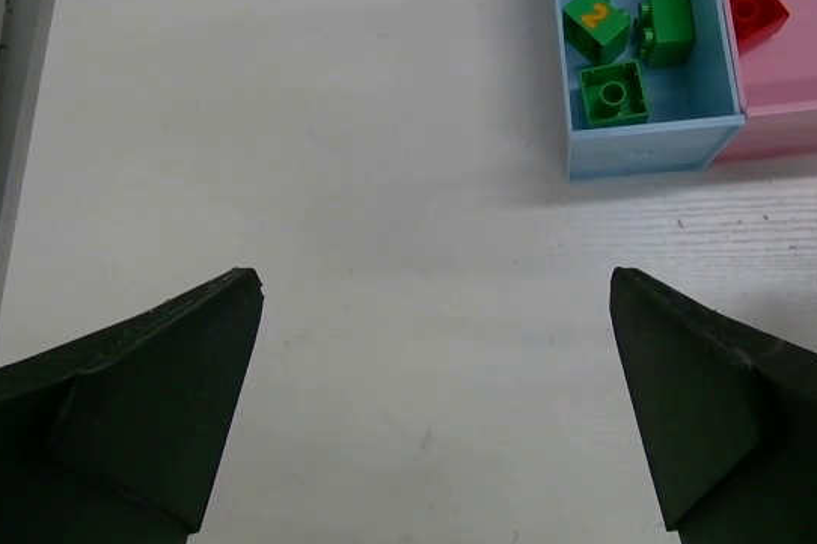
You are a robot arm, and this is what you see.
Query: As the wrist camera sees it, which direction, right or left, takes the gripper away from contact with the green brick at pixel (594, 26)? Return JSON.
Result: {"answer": "left"}
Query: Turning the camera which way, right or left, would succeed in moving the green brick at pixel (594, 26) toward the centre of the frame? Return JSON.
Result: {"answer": "right"}
